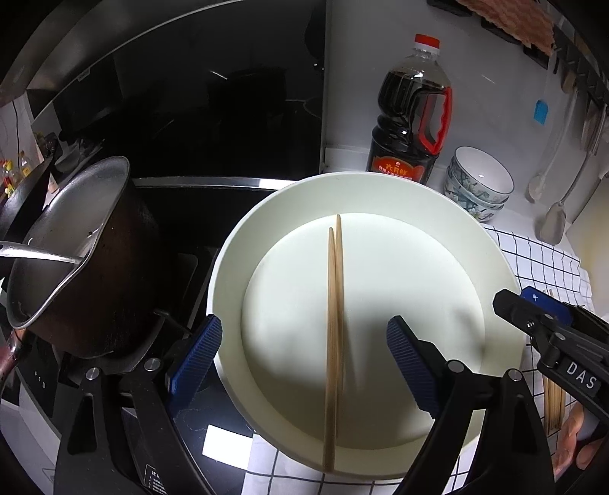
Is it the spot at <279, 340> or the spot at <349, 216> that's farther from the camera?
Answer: The spot at <349, 216> is further away.
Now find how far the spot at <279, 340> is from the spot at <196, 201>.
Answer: Somewhere around 27.1 centimeters.
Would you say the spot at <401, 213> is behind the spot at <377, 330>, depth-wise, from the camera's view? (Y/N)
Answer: Y
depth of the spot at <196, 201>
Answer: That's 34.8 centimeters.
